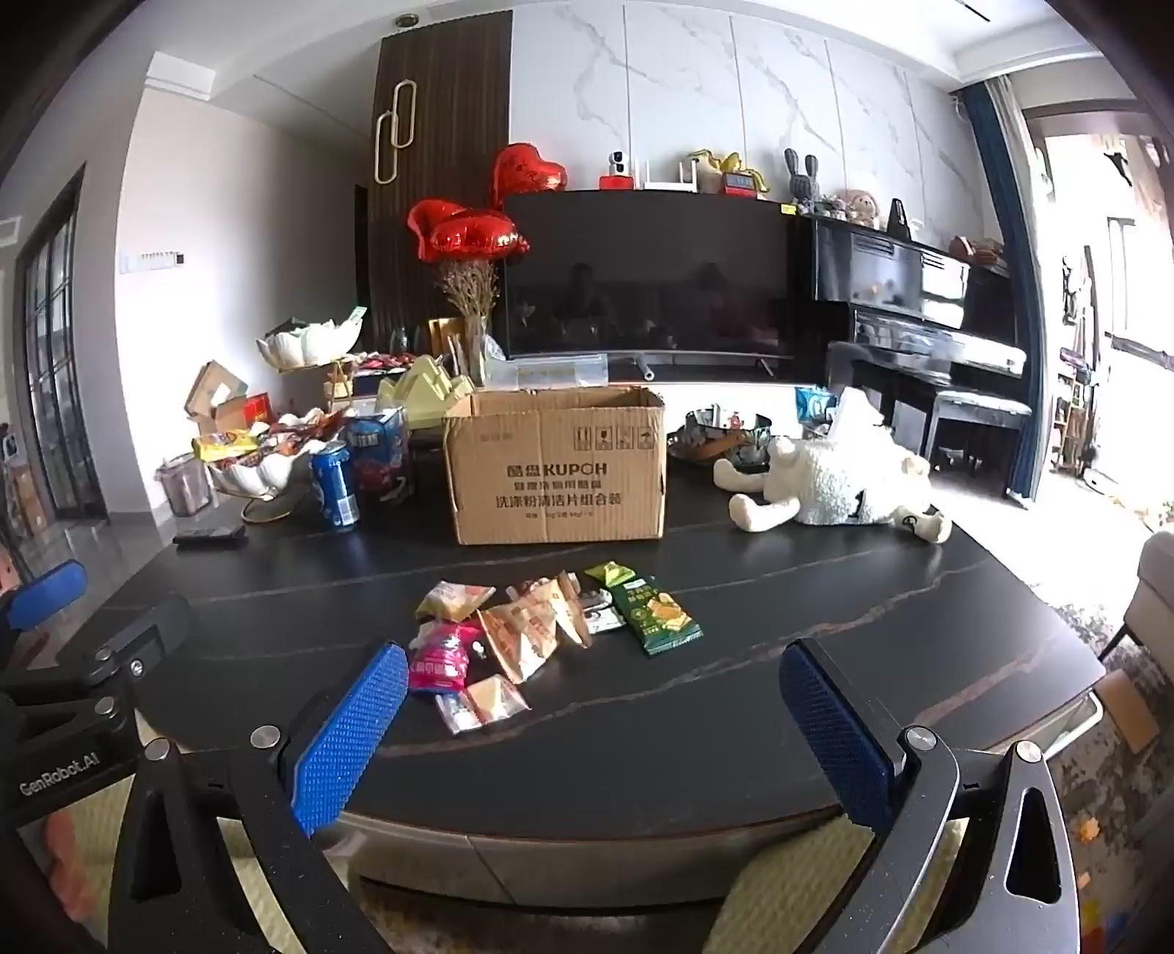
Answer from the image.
[request] Suppose the pink packet at pixel column 441, row 665 gets carried past the green packet at pixel column 657, row 616 to its far side. Would it go right or left across the image?
[reply] Right
[request] If the green packet at pixel column 657, row 616 drifted to the left in the image, would it gain clearance from the pink packet at pixel column 441, row 665?
[reply] No
[request] If the white plush toy were knocked straight sideways toward the closer of the photo's left and right edges, which edge would it head for, left or right?
[reply] Right
